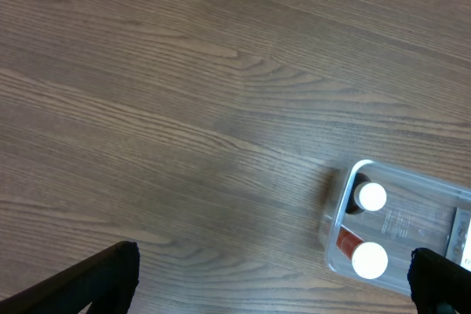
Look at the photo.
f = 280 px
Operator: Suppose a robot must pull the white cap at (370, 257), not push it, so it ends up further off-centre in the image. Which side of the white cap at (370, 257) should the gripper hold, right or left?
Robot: right
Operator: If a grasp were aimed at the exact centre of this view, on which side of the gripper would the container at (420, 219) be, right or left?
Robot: right
